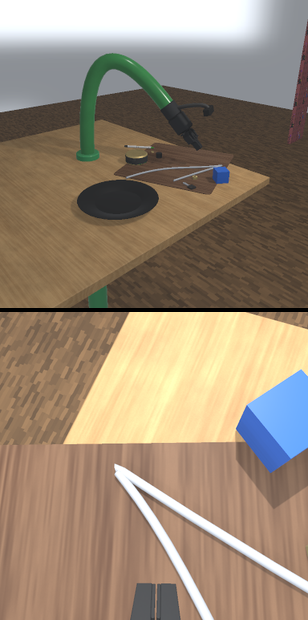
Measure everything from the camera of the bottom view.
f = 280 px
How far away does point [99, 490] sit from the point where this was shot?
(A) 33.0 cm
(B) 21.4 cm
B
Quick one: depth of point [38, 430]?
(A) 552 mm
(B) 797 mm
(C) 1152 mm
C
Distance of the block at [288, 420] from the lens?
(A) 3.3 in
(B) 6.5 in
B
